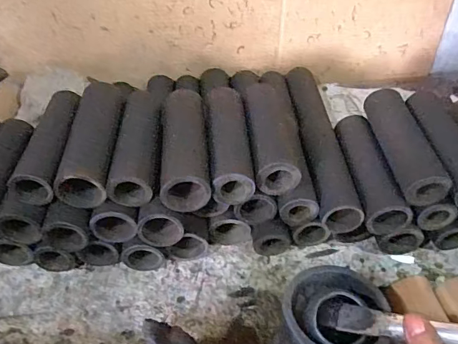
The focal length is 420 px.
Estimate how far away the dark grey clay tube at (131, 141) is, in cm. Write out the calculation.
Edges: (149, 92), (126, 206)
Actual span ≈ 14.9 cm
Span in pixels = √((149 - 126)² + (206 - 92)²) = 116 px
Depth = focal length × actual span / span in pixels = 420 × 14.9 / 116 = 53.9 cm
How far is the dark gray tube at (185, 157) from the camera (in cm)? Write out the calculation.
Edges: (185, 89), (185, 212)
Actual span ≈ 15.9 cm
Span in pixels = 212 - 89 = 123 px
Depth = focal length × actual span / span in pixels = 420 × 15.9 / 123 = 54.3 cm
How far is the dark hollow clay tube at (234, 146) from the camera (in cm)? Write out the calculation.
Edges: (224, 87), (235, 205)
Actual span ≈ 15.6 cm
Span in pixels = √((235 - 224)² + (205 - 87)²) = 119 px
Depth = focal length × actual span / span in pixels = 420 × 15.6 / 119 = 55.1 cm
